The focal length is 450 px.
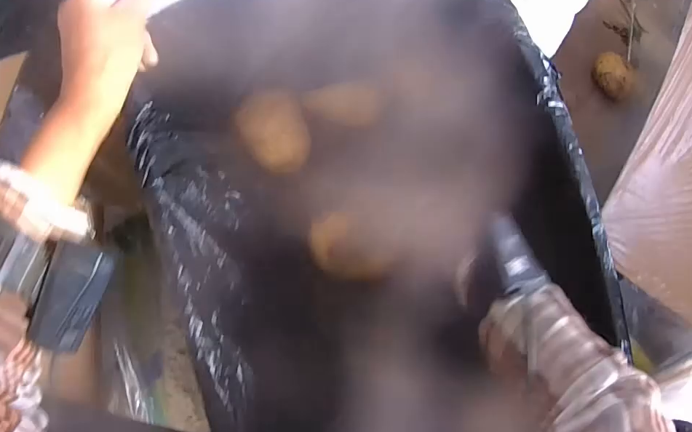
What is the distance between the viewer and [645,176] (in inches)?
13.55

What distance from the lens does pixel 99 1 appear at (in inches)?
8.97

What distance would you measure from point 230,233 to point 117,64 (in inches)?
8.66

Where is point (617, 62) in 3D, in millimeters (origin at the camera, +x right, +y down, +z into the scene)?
(430, -222, 570)

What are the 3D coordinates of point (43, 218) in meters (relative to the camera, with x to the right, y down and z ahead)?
(-0.174, 0.004, 0.216)

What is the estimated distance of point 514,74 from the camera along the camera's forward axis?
0.35 m

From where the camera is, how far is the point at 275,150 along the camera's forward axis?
0.53 m

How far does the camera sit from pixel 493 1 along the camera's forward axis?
1.120 feet

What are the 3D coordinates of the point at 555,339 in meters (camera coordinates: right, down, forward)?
(0.149, 0.088, 0.283)

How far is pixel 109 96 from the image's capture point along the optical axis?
248 mm

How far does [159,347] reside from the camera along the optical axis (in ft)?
1.78

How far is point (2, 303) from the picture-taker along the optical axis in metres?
0.19

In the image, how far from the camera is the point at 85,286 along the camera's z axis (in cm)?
21.2
